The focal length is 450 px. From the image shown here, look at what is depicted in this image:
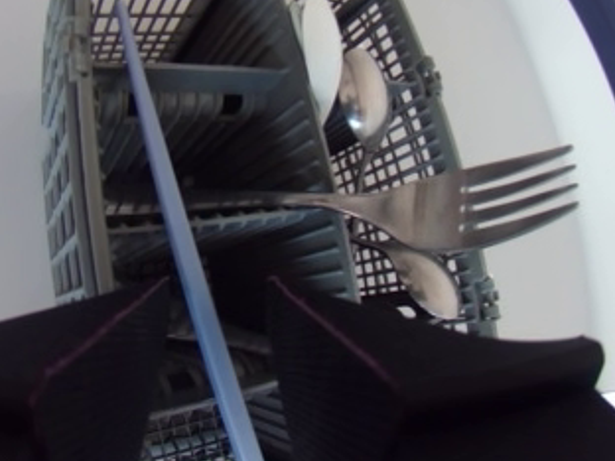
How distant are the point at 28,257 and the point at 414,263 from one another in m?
0.174

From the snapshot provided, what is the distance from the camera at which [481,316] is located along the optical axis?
0.580ft

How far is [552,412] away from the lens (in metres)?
0.045

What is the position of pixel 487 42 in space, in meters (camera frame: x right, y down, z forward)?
(0.231, -0.218, 0.485)

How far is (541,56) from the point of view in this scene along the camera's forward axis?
568mm

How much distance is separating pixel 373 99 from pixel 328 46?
0.109 feet

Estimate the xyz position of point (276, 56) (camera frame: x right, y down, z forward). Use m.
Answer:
(-0.010, -0.063, 0.154)

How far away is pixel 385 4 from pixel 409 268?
0.407 feet

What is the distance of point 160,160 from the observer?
0.344ft

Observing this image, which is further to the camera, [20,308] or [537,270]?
[537,270]

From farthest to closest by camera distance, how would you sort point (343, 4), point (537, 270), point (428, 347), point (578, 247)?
1. point (578, 247)
2. point (537, 270)
3. point (343, 4)
4. point (428, 347)

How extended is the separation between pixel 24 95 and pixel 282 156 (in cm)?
14.7

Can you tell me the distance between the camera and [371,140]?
176 millimetres

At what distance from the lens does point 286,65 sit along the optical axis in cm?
15.1

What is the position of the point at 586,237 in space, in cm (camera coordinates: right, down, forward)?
(39.7, 2.3, 54.6)

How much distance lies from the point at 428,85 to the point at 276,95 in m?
0.074

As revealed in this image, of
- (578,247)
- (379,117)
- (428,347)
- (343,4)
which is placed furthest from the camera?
(578,247)

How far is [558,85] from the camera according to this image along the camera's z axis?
554 millimetres

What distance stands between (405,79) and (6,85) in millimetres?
201

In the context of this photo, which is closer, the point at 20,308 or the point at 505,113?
the point at 20,308

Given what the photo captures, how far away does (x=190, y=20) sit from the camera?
18.0 cm

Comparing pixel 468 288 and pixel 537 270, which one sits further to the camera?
pixel 537 270

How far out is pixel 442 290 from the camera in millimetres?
174
